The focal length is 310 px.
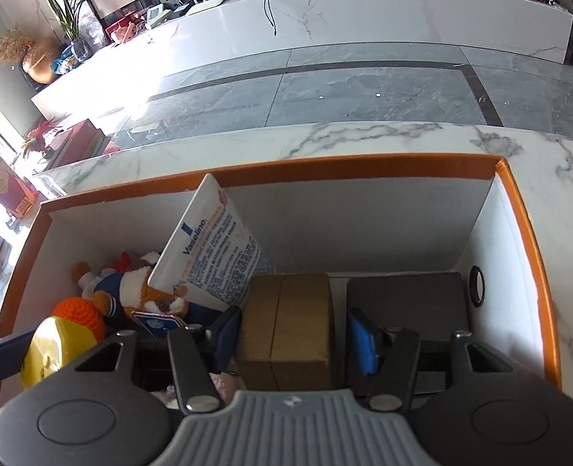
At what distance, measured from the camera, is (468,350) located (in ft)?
0.234

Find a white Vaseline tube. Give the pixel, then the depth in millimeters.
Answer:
(213, 251), 150 millimeters

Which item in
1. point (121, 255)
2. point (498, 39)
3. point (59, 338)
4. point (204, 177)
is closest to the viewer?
point (59, 338)

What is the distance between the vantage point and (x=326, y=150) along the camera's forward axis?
300 millimetres

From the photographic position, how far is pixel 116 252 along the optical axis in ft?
0.734

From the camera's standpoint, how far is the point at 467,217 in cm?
14.6

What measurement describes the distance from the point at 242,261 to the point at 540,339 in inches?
5.76

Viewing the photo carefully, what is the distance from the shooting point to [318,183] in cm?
14.1

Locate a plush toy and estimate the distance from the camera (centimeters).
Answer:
(135, 287), 18.1 centimeters

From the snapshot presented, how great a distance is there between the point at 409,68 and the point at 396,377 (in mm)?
1295

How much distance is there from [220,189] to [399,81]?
1114mm

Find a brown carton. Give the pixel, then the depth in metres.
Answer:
(287, 324), 0.127 metres

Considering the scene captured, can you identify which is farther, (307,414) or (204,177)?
(204,177)

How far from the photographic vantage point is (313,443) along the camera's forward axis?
4.8 cm

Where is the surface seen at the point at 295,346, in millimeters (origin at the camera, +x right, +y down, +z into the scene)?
(3, 45, 119)

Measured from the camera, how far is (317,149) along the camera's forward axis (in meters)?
0.303

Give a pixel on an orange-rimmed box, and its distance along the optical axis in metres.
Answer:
(523,225), 0.094 metres

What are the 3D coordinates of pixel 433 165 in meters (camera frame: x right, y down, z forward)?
(0.063, -0.030, 0.122)

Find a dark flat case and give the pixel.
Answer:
(408, 301)

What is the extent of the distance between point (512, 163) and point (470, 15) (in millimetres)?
1301

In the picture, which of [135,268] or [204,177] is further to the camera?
[135,268]

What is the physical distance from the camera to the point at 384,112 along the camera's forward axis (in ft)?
3.066
